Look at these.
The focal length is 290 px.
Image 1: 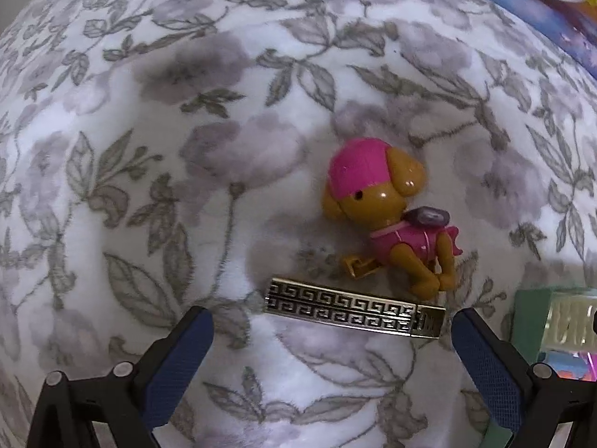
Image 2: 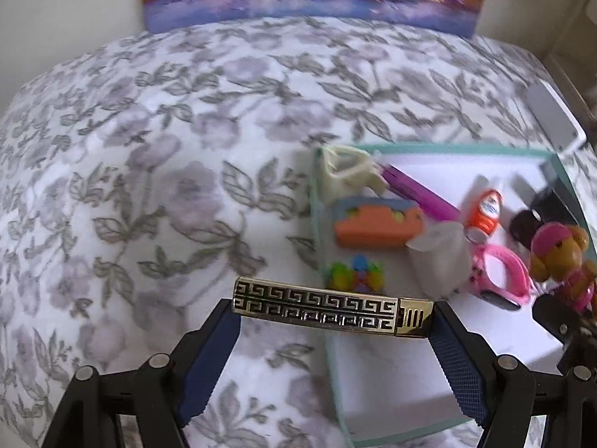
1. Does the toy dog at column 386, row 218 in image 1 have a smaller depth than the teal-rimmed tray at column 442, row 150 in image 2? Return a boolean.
True
